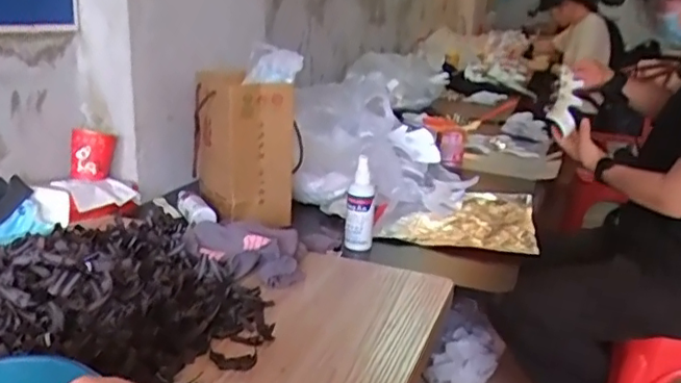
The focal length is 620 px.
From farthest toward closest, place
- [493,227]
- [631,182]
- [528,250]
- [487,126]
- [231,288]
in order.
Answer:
1. [487,126]
2. [631,182]
3. [493,227]
4. [528,250]
5. [231,288]

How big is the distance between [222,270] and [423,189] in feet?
1.648

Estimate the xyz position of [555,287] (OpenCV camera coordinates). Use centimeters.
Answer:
(43.7, 19.6, 125.6)

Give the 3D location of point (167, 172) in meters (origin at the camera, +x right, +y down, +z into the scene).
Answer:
(-0.292, -0.032, 1.040)

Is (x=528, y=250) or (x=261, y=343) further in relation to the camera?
(x=528, y=250)

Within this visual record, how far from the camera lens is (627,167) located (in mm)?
1215

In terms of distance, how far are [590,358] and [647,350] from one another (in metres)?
0.117

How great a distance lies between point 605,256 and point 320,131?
630 millimetres

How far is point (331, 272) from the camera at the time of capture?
763 millimetres

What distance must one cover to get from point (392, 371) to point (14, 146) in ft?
2.156

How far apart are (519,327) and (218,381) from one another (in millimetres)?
887

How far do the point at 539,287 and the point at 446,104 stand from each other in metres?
1.233

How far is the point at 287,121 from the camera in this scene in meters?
0.922

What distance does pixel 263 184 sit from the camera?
2.995 feet

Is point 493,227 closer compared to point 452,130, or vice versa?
point 493,227

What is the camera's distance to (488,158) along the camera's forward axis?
4.741ft

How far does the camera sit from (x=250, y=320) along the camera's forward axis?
62.4cm

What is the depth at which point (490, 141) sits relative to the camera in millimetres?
1592

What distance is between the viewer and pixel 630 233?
1.240 metres

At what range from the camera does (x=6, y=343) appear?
1.683ft

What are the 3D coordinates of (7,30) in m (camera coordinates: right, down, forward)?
(-0.455, -0.220, 0.845)

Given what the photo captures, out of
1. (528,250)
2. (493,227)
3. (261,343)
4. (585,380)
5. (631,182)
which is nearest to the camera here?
(261,343)

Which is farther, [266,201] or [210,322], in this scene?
[266,201]
